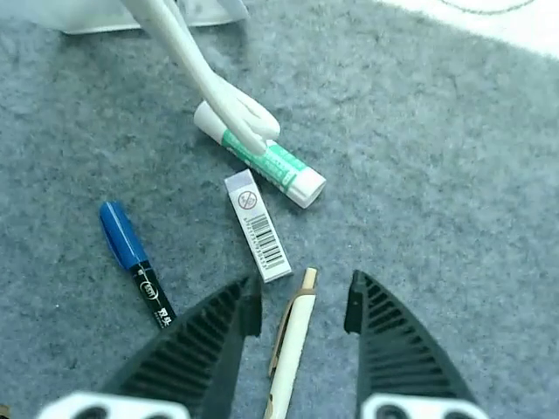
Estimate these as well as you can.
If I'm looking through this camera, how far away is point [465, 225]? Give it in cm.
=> Close to 21.0 cm.
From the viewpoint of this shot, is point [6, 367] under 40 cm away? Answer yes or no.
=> Yes.
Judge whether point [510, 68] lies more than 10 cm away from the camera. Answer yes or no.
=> Yes.
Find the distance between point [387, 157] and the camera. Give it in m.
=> That's 0.222 m.
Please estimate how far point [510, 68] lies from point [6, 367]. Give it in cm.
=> Around 32.9 cm, point to point.
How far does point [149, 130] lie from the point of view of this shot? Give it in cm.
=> Approximately 23.6 cm.
